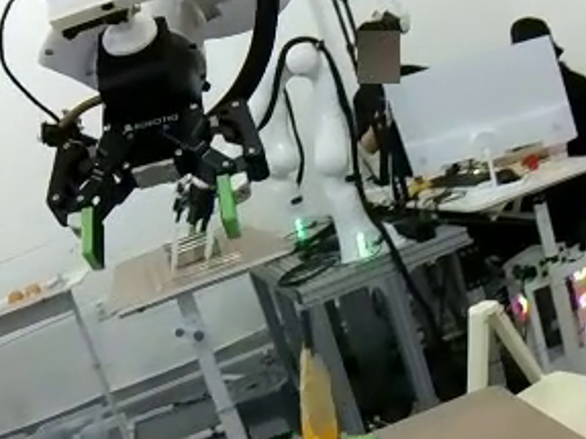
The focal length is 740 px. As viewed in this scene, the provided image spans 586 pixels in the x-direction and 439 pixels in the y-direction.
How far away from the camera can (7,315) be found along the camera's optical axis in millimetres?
3207

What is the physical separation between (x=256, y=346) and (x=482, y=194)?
6.744 ft

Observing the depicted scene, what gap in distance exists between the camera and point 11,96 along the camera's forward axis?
398.5 centimetres

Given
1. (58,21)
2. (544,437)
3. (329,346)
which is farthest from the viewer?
(329,346)

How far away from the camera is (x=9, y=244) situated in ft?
13.16

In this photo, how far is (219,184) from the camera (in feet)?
1.61

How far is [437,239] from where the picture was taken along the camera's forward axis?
253.9 centimetres

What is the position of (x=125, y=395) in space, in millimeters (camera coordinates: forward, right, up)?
(4206, -993, -1020)

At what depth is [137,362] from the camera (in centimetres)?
425.6

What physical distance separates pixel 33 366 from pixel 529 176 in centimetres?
297.1

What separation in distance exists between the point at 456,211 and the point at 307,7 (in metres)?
1.98

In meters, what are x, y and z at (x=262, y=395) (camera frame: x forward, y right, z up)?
(2.642, -0.114, -0.636)

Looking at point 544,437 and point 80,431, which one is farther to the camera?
point 80,431

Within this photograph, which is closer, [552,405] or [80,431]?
[552,405]

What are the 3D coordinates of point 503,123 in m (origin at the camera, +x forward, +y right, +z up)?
(2.668, 0.776, 0.365)

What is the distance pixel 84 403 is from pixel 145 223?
44.28 inches

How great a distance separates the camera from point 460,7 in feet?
14.48

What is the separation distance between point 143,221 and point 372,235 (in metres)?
2.00

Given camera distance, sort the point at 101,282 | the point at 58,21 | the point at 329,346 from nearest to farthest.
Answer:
the point at 58,21 → the point at 329,346 → the point at 101,282

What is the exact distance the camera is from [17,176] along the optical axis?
401.4 centimetres

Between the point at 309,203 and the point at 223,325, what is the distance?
1.15 metres

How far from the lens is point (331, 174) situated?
250.7cm
